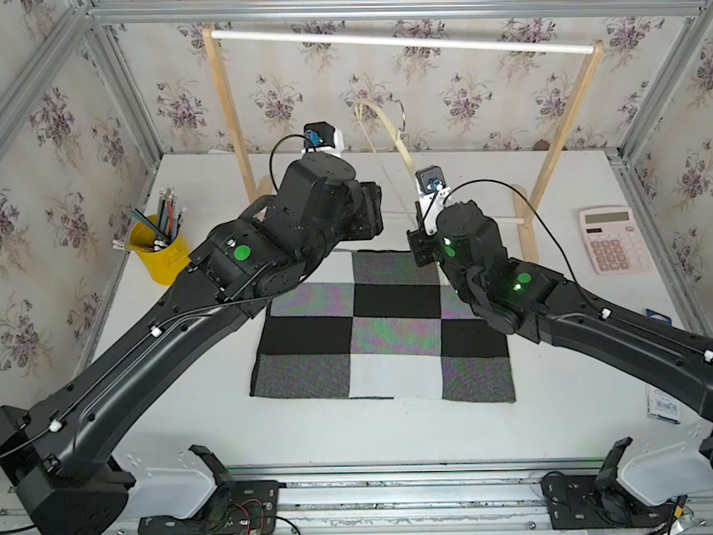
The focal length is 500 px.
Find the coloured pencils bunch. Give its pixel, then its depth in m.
(163, 233), 0.957 m
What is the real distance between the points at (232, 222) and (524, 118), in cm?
91.7
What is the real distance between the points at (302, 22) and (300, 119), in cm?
25.0
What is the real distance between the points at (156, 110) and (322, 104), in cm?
39.4
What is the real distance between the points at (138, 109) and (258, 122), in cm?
26.8
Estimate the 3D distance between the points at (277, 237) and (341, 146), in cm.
16.9
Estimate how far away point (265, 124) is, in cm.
120.7
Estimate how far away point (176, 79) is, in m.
1.126
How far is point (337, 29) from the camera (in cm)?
103.9
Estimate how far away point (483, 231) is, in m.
0.558
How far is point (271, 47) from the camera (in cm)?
107.3
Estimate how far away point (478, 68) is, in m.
1.109
